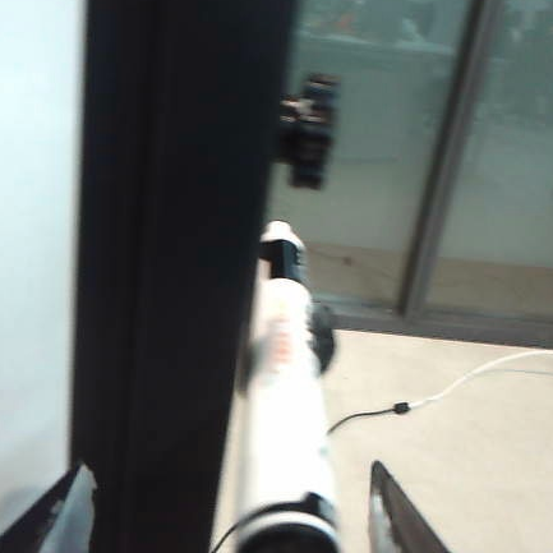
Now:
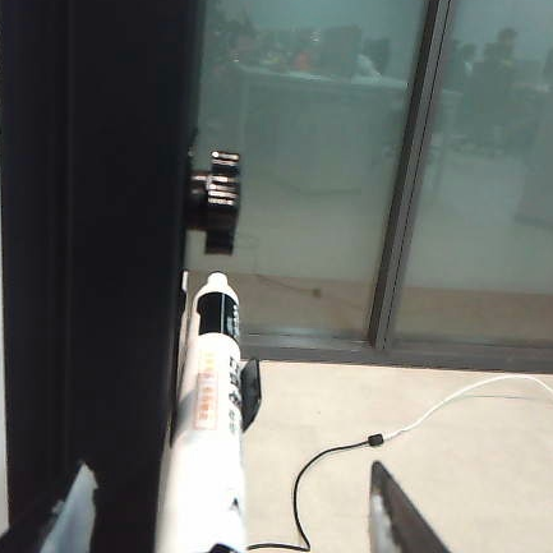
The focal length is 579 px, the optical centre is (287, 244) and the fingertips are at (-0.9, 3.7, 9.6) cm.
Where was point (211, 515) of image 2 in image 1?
[296, 462]
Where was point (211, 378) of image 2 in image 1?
[284, 323]
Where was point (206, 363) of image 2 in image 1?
[277, 308]
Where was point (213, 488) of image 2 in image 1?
[296, 434]
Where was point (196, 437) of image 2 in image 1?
[273, 380]
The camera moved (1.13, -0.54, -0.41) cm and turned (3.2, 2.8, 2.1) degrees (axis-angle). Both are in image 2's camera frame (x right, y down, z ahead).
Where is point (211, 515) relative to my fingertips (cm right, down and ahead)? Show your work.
Same point in image 1: (296, 462)
Lens distortion: small
Without the rotation = (296, 462) rotated by (-3.2, -2.8, -2.1) degrees = (276, 500)
Disparity in x = 276 - 211 = 65 px
Pixels from centre = 276 - 287 = -11 px
Depth = (focal length × move right - pixels from centre × move ahead) / disparity = (579 × 1.13 - (-11) × (-0.41)) / 65 = (654.27 - 4.51) / 65 = 649.76 / 65 = 10.0 cm
Right of the camera = (x - centre x) × depth / focal length = (211 - 287) × 10.0 / 579 = -1.3 cm
Down from the camera = (y - centre y) × depth / focal length = (515 - 244) × 10.0 / 579 = 4.7 cm
From the fingertips = (right, down, depth) - fingertips = (-1.3, 4.7, 10.0) - (-0.9, 3.7, 9.6) = (-0.4, 1.0, 0.4) cm
Is that point where the fingertips would close? yes
